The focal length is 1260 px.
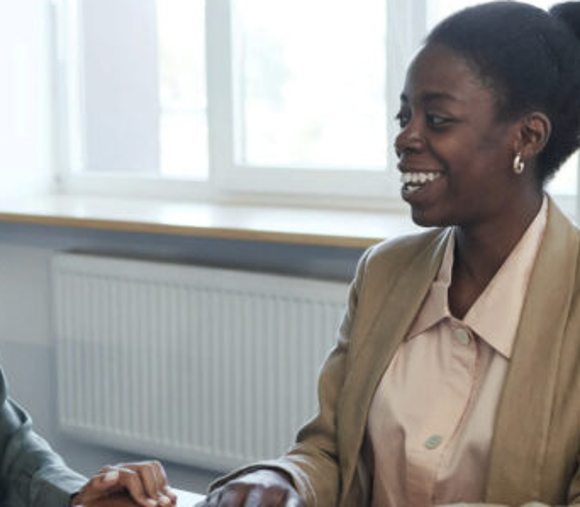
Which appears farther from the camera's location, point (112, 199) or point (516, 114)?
point (112, 199)

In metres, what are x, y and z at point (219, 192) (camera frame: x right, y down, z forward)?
(-0.21, -0.19, 3.81)

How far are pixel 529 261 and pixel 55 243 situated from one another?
2529mm

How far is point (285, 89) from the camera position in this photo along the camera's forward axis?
3606mm

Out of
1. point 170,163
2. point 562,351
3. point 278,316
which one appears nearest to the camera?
point 562,351

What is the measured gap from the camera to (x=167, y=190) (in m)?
3.95

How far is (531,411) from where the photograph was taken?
1449 mm

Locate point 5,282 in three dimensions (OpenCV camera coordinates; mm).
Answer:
(-916, 93, 4044)

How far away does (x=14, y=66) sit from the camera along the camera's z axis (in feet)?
13.6

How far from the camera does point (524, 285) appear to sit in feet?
5.17

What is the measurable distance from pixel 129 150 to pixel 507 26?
8.58ft

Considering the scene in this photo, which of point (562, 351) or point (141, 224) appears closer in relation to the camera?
point (562, 351)

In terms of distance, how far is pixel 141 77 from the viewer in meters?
3.99

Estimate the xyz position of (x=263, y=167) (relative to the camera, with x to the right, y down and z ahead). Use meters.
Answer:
(-0.08, -0.25, 3.68)

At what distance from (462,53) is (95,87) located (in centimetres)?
272

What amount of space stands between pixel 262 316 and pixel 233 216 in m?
0.32

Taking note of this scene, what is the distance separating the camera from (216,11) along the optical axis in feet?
12.1

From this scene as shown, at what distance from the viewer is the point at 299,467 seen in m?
1.54

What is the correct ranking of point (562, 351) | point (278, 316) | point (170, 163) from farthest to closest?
point (170, 163)
point (278, 316)
point (562, 351)

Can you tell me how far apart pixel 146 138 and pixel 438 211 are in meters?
2.53

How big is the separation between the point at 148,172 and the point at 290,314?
3.29 feet

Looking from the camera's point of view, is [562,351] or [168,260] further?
[168,260]

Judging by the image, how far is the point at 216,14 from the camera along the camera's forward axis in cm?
368
